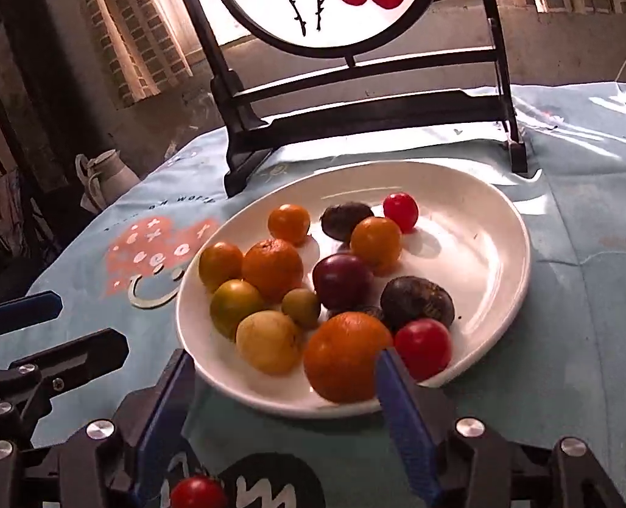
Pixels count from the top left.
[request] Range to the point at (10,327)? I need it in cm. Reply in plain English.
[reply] From where the picture was taken, the point at (10,327) is about 16.5 cm away.
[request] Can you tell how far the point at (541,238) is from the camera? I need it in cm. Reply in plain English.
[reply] The depth of the point at (541,238) is 24.4 cm.
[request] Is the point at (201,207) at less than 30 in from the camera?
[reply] yes
